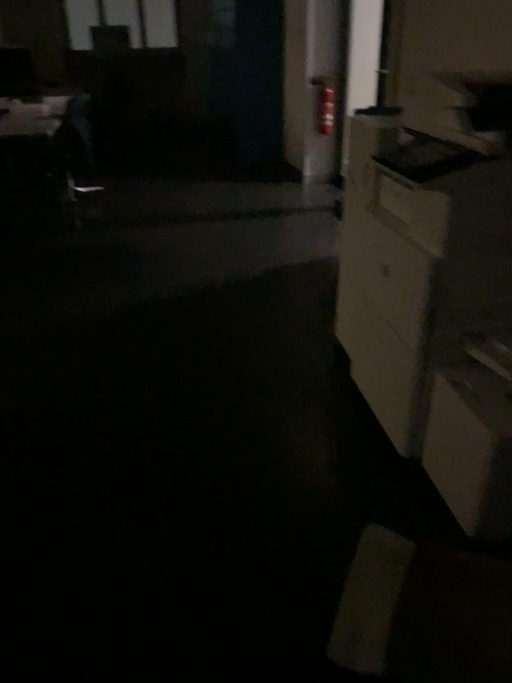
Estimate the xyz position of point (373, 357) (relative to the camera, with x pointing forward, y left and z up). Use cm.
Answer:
(198, -41, -8)

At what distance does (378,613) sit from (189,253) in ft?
10.0

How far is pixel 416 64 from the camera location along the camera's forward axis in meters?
2.93

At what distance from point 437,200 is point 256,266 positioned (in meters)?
1.99

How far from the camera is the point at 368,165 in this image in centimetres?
205

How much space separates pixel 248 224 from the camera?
14.4ft

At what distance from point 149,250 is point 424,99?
2.53 meters

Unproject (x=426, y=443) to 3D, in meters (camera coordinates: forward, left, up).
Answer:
(1.77, -0.54, -0.34)

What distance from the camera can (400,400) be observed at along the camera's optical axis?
73.2 inches

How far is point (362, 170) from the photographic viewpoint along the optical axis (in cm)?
204

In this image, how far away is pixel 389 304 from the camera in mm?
1828

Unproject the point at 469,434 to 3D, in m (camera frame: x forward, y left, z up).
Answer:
(1.60, -0.60, -0.28)

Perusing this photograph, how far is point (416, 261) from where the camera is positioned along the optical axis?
1.70 m

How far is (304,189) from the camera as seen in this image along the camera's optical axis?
483 cm

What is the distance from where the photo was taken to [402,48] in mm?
3049
